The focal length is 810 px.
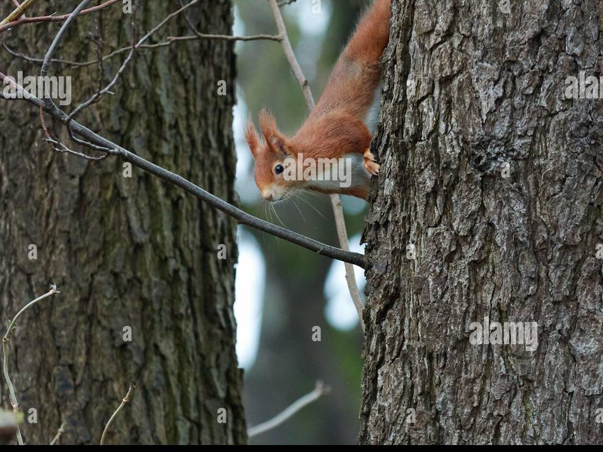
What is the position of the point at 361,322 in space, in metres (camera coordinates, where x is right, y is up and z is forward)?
(0.18, -0.28, 2.38)

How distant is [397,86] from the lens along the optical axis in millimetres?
2168

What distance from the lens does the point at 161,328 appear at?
3.70m

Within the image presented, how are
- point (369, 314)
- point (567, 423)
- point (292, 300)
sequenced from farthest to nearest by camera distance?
1. point (292, 300)
2. point (369, 314)
3. point (567, 423)

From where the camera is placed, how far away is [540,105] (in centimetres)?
188

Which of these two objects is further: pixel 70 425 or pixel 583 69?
pixel 70 425

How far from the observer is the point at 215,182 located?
398cm

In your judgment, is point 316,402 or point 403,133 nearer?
point 403,133

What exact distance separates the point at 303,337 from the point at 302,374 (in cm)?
56

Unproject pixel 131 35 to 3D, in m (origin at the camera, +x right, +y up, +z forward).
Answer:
(-0.77, 0.86, 3.65)

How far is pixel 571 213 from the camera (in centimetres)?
185

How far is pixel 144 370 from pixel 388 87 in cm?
200

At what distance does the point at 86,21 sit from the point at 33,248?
1.03m

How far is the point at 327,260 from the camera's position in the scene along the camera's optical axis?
10828 mm

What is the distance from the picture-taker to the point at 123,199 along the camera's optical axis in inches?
143

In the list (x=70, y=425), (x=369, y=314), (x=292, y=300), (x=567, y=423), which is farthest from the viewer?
(x=292, y=300)

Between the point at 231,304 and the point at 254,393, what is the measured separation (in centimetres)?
809

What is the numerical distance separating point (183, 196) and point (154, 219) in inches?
7.3

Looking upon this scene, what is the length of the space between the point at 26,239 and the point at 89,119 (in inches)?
23.1

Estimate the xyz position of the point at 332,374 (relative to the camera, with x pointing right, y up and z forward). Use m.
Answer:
(0.43, -2.09, 11.43)

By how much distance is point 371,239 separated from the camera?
2.19 metres

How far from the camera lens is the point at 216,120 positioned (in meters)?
4.03
